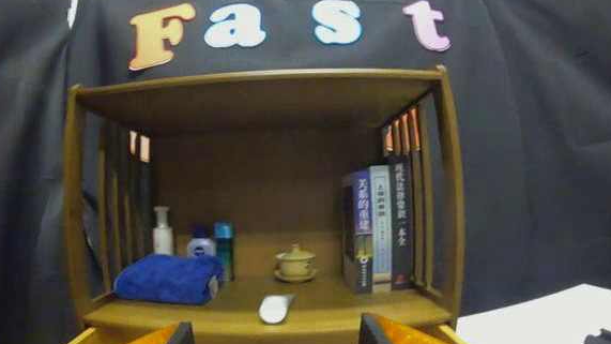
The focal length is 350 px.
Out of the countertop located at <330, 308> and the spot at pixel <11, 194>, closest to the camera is the countertop located at <330, 308>.
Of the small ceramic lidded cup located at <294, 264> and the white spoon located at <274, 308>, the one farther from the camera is the small ceramic lidded cup.
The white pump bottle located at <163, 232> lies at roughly 71.6cm from the camera.
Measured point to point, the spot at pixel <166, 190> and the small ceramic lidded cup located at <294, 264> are 35.1cm apart.
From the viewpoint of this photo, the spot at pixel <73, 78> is 128.6cm away.
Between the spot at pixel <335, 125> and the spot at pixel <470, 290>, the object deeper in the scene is the spot at pixel <470, 290>.
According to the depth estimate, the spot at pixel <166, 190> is 76.1cm from the camera.
